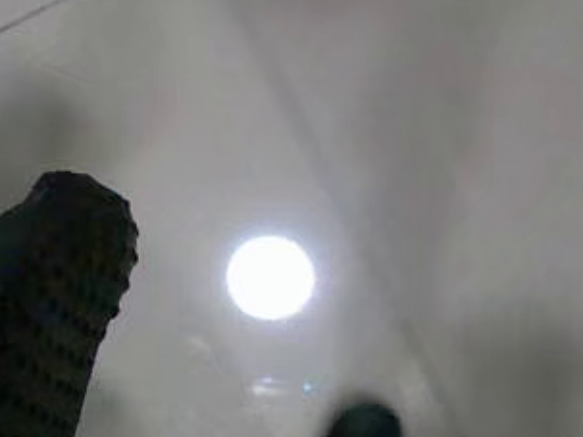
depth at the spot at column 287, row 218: 0.650m
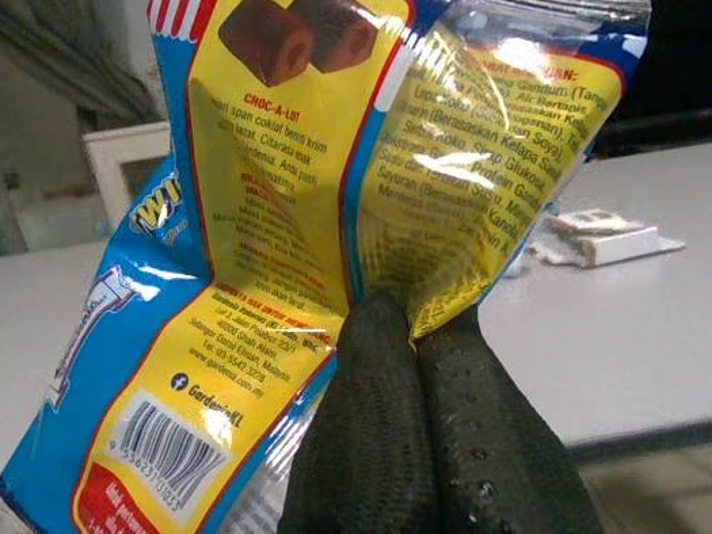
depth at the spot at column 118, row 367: 0.119m
